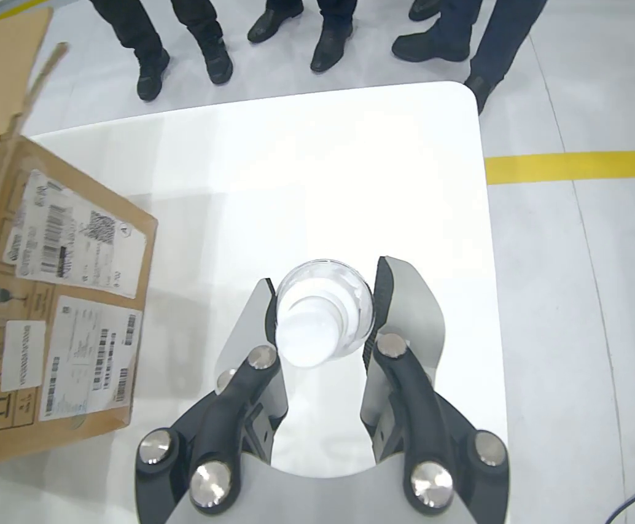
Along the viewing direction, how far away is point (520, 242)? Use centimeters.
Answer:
Approximately 79.2 centimetres.
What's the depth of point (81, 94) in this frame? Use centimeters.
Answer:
Close to 134.3 centimetres.
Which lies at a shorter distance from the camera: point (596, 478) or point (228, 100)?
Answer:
It's point (596, 478).
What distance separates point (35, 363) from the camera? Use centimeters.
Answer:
Point (35, 363) sits about 22.3 centimetres away.
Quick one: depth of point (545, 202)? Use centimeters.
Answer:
Depth: 80.8 centimetres.
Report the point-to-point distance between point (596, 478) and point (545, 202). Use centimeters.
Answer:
Just about 72.4 centimetres.
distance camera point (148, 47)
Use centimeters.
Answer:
112.0 centimetres.
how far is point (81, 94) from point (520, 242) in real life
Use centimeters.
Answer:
Somewhere around 187.6 centimetres.
